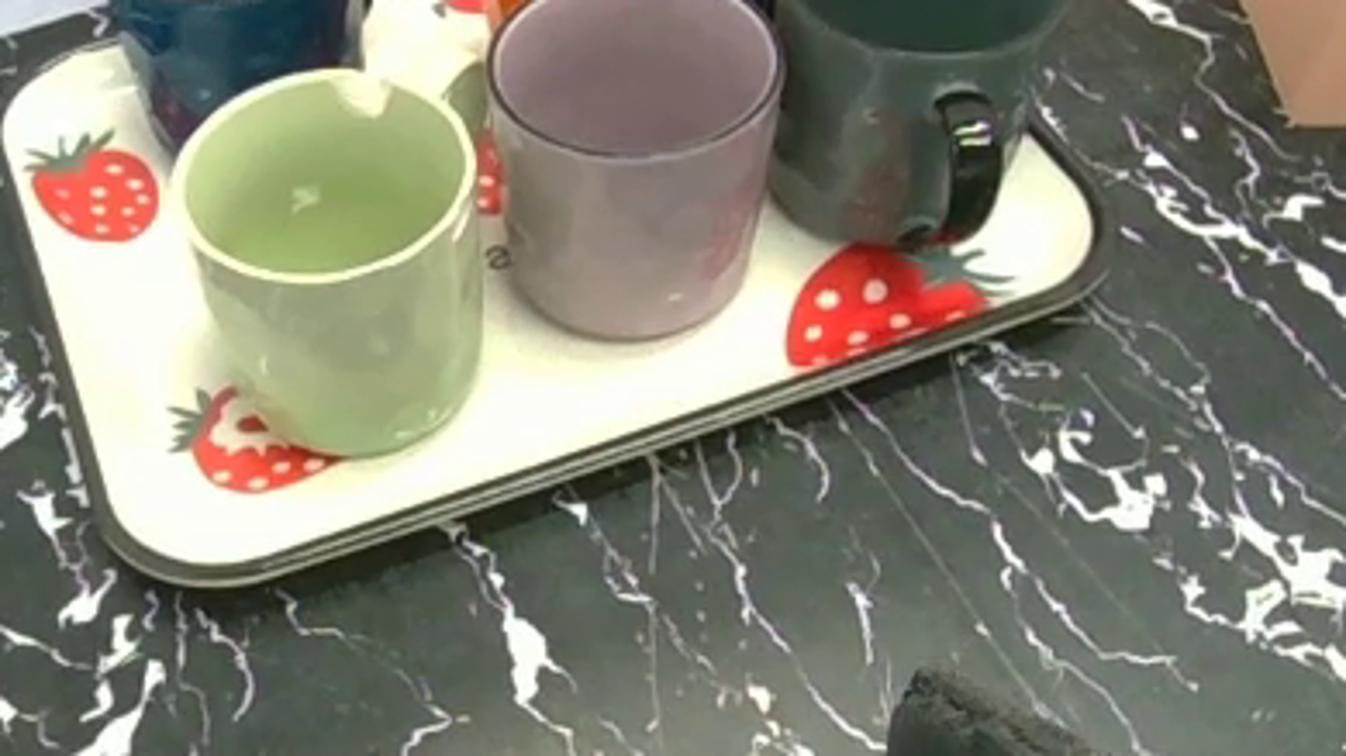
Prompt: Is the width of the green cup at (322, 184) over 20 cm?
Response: no

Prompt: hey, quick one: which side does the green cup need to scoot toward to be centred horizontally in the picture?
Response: right

